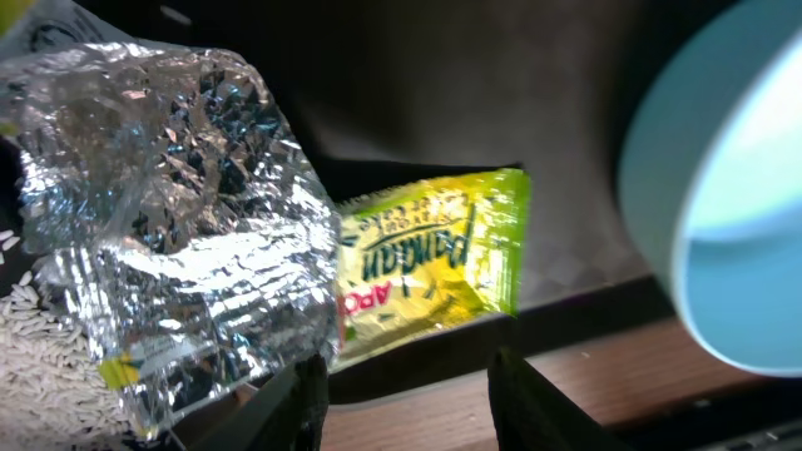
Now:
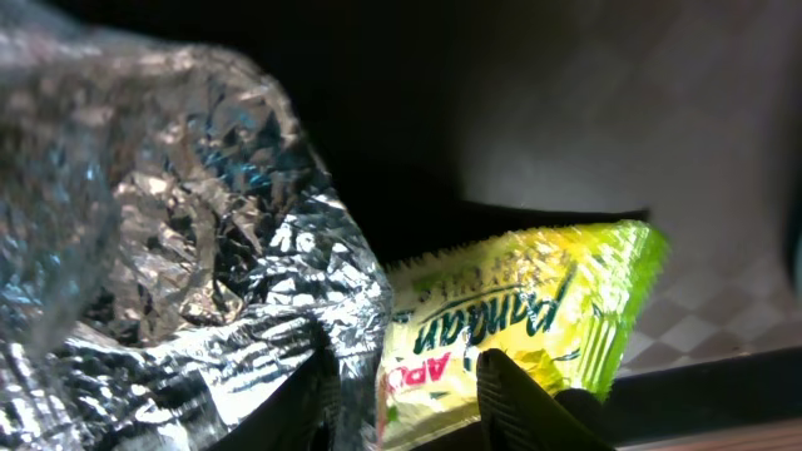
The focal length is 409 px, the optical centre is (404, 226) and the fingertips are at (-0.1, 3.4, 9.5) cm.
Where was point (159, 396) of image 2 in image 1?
[172, 308]
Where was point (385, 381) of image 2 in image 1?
[342, 303]
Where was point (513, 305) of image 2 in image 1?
[434, 241]
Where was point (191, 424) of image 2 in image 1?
[195, 335]
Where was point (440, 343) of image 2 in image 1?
[382, 272]
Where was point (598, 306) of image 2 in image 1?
[496, 240]
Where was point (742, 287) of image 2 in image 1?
[592, 227]
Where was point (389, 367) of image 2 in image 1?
[344, 289]
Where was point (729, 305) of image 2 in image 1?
[588, 242]
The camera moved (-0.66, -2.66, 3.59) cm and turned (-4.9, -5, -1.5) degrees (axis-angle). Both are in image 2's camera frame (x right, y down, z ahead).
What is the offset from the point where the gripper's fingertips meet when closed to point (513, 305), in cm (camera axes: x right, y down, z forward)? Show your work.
In image 1: (434, 241)
Lens distortion: small
With the camera's turn undone = (434, 241) rotated by (4.9, 5, 1.5) degrees = (470, 207)
Shift in y = 207 - 305 = -98 px
Pixels from centre = 207 - 226 = -19 px
Depth = (focal length * move down - pixels from centre * move ahead) / shift = (409 * (-2.66) - (-19) * 3.59) / (-98) = (-1087.94 - (-68.21)) / (-98) = -1019.73 / (-98) = 10.4 cm
Right of the camera = (x - centre x) * depth / focal length = (513 - 404) * 10.4 / 409 = 2.8 cm
Down from the camera = (y - centre y) * depth / focal length = (305 - 226) * 10.4 / 409 = 2.0 cm
Offset = (right, down, depth) - fingertips = (2.8, 2.0, 10.4) - (-0.1, 3.4, 9.5) = (2.9, -1.4, 0.9) cm
Between the fingers? maybe
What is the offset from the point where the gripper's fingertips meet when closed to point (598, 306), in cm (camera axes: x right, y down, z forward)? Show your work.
In image 1: (496, 240)
Lens distortion: small
With the camera's turn undone = (496, 240) rotated by (4.9, 5, 1.5) degrees = (534, 208)
Shift in y = 208 - 306 = -98 px
Pixels from centre = 208 - 226 = -18 px
Depth = (focal length * move down - pixels from centre * move ahead) / shift = (409 * (-2.66) - (-18) * 3.59) / (-98) = (-1087.94 - (-64.62)) / (-98) = -1023.32 / (-98) = 10.4 cm
Right of the camera = (x - centre x) * depth / focal length = (598 - 404) * 10.4 / 409 = 4.9 cm
Down from the camera = (y - centre y) * depth / focal length = (306 - 226) * 10.4 / 409 = 2.0 cm
Offset = (right, down, depth) - fingertips = (4.9, 2.0, 10.4) - (-0.1, 3.4, 9.5) = (5.0, -1.4, 0.9) cm
Between the fingers? no
